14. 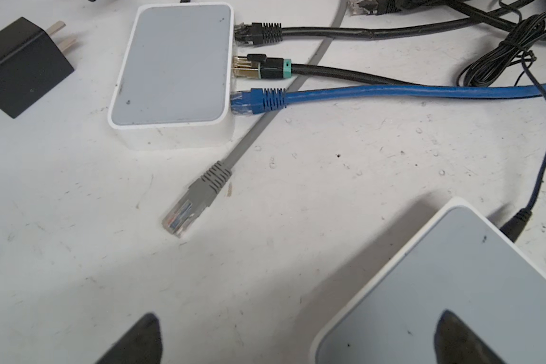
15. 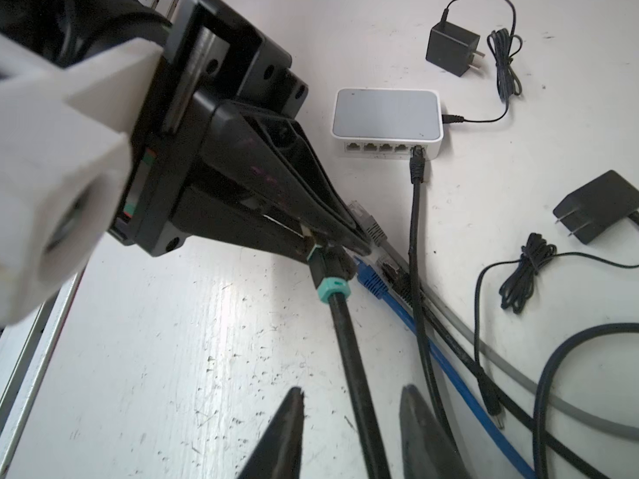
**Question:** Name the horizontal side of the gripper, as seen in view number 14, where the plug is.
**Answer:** Left.

